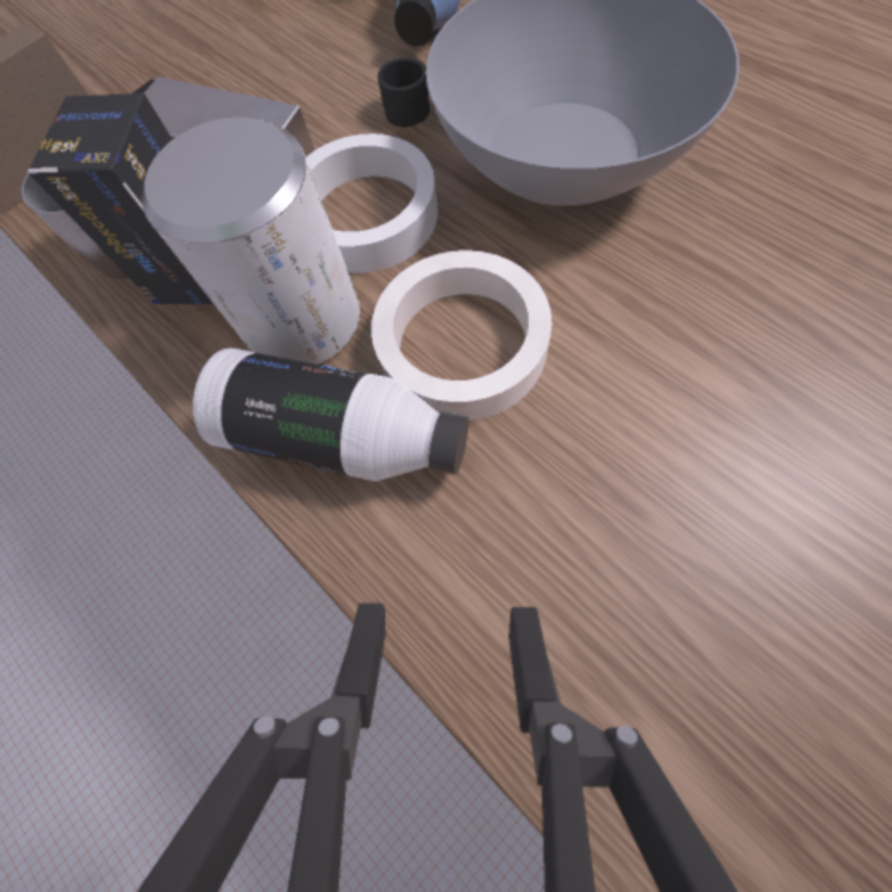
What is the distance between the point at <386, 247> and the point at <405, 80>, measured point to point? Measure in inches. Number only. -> 6.4
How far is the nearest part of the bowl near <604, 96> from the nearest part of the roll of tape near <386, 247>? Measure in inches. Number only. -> 0.8
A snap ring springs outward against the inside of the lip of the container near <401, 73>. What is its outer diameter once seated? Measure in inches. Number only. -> 1.2
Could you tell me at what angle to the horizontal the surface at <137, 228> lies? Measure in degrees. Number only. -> 90
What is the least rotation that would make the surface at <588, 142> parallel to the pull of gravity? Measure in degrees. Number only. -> 90
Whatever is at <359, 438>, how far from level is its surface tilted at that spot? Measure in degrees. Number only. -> 35
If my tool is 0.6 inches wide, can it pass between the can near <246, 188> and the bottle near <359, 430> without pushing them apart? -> No
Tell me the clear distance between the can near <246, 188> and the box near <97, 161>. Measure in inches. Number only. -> 1.0
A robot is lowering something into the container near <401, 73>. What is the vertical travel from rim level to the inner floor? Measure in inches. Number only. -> 0.8
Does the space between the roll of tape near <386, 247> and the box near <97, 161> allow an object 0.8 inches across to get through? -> Yes
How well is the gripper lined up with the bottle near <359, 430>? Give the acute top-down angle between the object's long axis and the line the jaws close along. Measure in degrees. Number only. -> 13
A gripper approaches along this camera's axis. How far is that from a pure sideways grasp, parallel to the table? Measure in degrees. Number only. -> 67
